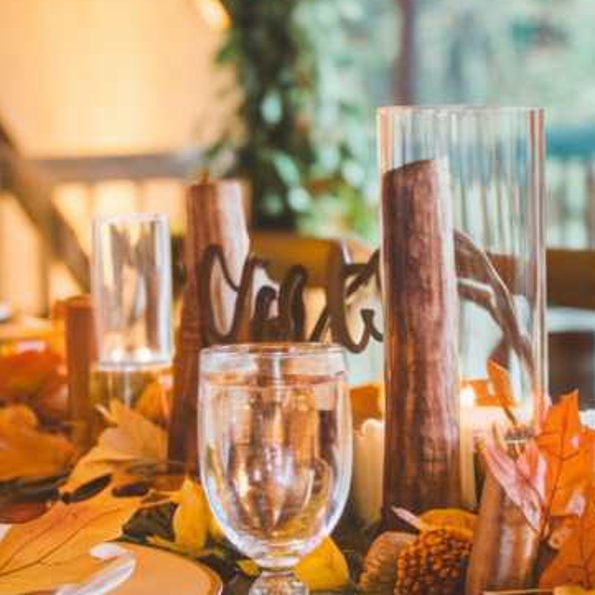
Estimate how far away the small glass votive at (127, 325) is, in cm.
101.4
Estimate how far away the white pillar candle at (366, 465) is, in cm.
81.9
